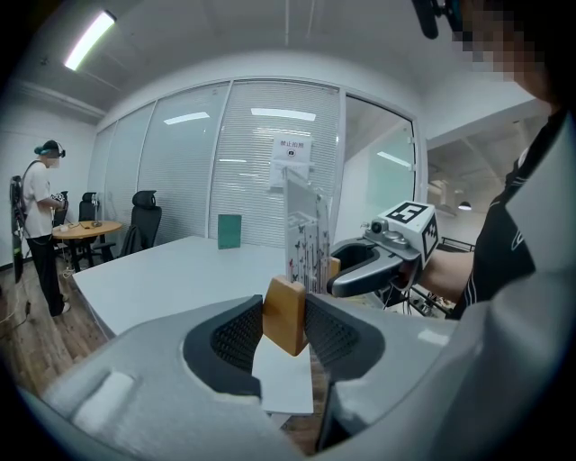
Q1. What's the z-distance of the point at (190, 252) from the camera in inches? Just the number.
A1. 31.4

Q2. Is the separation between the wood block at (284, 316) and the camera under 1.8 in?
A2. No

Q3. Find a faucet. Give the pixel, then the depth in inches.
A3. Faucet not found

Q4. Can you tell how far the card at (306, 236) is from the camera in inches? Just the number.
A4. 4.8

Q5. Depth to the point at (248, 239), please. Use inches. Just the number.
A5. 46.9

